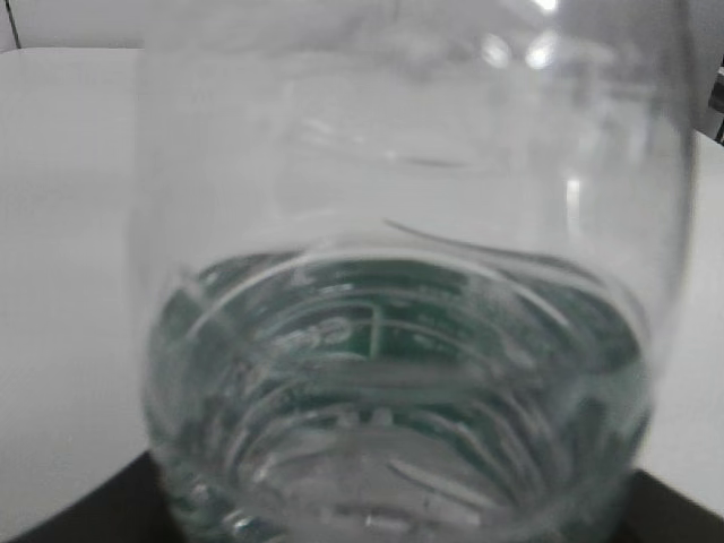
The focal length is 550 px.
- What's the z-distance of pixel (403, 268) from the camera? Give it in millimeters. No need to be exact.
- 261 millimetres.
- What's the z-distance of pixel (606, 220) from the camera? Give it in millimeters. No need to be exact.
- 317 millimetres.
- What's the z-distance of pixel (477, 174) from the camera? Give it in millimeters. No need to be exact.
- 358 millimetres.
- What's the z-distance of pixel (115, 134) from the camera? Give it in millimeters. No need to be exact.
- 392 millimetres.
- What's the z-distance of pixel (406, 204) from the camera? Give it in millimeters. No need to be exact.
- 321 millimetres.
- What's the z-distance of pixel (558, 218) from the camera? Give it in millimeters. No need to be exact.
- 316 millimetres.
